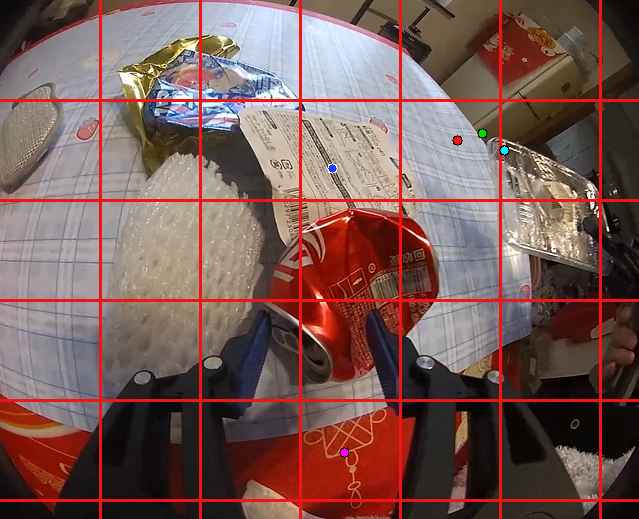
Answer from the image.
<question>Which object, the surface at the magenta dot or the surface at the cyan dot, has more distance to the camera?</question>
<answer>The surface at the cyan dot is deeper.</answer>
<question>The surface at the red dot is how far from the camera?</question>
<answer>The depth is 12.2 inches.</answer>
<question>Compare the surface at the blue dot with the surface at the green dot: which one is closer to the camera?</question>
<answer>That's the surface at the blue dot.</answer>
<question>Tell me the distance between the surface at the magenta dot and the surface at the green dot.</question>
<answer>It comes to 69.9 inches.</answer>
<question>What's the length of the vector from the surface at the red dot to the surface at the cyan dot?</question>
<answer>About 6.8 inches, straight-line.</answer>
